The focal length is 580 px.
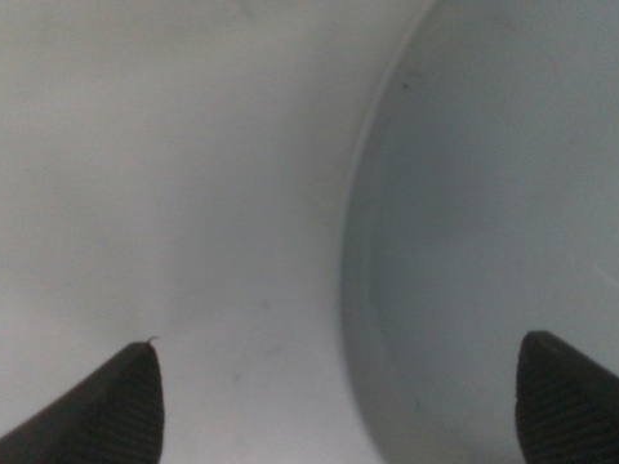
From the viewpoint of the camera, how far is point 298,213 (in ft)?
0.449

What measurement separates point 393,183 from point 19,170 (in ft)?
0.267

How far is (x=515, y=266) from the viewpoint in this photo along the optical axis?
6.14 inches

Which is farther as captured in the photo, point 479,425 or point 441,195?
point 479,425

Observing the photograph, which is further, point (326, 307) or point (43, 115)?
point (326, 307)

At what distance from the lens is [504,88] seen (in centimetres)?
14.3

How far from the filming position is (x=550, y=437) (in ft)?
0.337

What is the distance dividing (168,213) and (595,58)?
0.114 meters

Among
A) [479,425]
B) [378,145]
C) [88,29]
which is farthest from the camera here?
[479,425]

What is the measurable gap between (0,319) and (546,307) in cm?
13.6

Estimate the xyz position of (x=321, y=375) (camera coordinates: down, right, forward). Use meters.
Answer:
(0.037, 0.003, 0.150)

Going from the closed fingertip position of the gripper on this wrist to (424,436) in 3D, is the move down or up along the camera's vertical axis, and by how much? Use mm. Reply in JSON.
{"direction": "down", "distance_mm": 26}

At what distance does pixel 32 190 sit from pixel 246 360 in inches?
2.42

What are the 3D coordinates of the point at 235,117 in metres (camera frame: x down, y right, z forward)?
(-0.025, -0.016, 0.127)

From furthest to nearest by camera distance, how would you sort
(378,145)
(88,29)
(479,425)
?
1. (479,425)
2. (378,145)
3. (88,29)

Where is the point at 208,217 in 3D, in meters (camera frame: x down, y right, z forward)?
(-0.003, -0.023, 0.131)

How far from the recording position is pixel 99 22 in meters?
0.116

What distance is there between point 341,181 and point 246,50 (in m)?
0.036

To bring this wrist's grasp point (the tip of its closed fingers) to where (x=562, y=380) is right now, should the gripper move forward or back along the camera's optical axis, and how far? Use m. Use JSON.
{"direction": "back", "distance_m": 0.022}

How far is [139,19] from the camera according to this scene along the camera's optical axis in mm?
117

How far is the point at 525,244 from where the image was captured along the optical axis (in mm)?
155

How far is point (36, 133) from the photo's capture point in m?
0.117

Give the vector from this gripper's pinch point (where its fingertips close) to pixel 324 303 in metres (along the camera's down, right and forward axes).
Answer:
(-0.013, -0.002, 0.025)

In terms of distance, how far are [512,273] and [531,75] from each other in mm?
52

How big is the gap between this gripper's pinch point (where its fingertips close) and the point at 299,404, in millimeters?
34

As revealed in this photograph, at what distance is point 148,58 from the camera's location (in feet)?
0.393

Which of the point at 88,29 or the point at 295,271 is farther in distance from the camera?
the point at 295,271
